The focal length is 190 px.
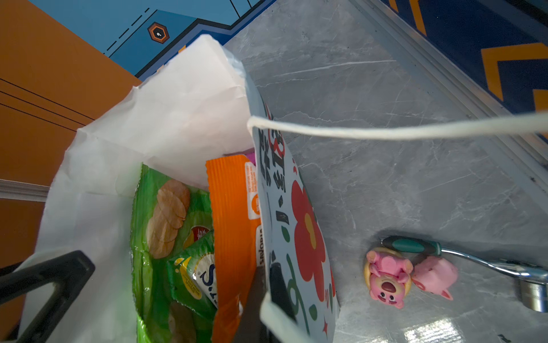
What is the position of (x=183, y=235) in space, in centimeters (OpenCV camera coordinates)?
(-8.0, 6.2, 18.2)

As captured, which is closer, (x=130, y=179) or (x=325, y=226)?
(x=130, y=179)

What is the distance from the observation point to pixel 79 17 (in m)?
0.41

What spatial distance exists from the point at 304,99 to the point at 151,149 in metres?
0.30

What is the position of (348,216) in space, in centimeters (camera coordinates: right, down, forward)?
(12.5, 7.3, 29.7)

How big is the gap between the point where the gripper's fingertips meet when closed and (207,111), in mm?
113

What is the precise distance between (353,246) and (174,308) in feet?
0.79

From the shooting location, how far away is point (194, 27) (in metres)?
0.50

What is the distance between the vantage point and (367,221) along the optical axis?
286mm

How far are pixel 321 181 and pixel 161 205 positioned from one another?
243 millimetres

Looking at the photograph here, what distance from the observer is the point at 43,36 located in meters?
0.41

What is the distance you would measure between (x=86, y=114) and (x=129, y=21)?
12.17 inches

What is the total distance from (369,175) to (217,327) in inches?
11.18

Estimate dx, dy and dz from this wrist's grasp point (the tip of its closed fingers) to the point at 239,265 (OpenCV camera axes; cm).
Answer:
(-1.3, -0.5, 0.0)

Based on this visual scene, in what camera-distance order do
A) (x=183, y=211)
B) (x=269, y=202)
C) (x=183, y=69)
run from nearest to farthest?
(x=269, y=202) → (x=183, y=69) → (x=183, y=211)

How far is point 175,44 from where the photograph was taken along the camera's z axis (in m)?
0.51

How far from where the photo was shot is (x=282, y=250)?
0.303 feet

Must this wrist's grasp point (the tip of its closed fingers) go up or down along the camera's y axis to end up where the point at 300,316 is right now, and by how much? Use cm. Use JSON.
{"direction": "down", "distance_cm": 1.8}

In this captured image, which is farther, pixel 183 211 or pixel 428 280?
pixel 428 280

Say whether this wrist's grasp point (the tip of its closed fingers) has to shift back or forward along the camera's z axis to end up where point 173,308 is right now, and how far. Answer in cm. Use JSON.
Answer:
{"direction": "forward", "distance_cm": 5.5}

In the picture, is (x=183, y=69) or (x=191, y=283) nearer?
(x=183, y=69)

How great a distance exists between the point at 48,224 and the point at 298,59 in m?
0.44

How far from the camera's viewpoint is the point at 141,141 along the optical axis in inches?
6.16

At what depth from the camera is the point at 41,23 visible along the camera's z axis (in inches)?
15.48

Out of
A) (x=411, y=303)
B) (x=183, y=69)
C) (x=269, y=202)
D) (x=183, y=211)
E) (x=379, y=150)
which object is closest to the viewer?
(x=269, y=202)

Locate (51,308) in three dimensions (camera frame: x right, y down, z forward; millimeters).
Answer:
(-107, 66, 95)

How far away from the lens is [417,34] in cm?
37.8
